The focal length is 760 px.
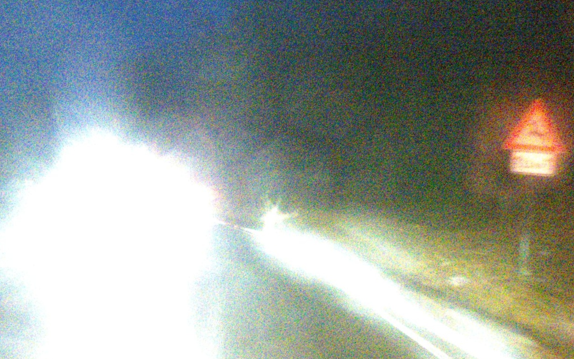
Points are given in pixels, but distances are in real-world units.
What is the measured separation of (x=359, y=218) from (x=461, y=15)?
15972mm

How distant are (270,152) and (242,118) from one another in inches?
121

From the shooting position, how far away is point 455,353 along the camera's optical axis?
8.06m

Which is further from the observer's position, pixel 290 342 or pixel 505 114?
pixel 505 114

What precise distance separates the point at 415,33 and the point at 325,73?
3369 mm

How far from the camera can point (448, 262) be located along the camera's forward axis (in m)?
15.7

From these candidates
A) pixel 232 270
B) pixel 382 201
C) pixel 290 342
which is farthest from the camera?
pixel 382 201

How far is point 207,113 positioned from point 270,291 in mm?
47321

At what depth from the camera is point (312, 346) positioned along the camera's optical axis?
8.17m

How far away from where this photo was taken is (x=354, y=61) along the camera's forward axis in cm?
2731

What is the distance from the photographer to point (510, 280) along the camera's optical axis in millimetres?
13231

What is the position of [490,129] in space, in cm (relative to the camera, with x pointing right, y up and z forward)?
(302, 71, 1135)

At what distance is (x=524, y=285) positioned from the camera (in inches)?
505

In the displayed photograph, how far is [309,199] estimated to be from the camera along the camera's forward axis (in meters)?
38.9

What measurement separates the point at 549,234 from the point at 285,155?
33.4 meters

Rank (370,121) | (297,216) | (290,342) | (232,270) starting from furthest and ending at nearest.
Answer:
1. (297,216)
2. (370,121)
3. (232,270)
4. (290,342)

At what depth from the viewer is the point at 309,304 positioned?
11726mm

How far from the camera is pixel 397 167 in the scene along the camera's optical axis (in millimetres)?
27891

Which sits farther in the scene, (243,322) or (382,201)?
(382,201)

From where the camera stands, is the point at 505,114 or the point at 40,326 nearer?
the point at 40,326

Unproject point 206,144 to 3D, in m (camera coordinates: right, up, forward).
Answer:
(-7.85, 3.22, 74.12)

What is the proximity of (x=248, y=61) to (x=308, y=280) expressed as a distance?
1131 inches

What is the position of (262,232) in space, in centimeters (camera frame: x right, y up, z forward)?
(-109, -220, 3298)
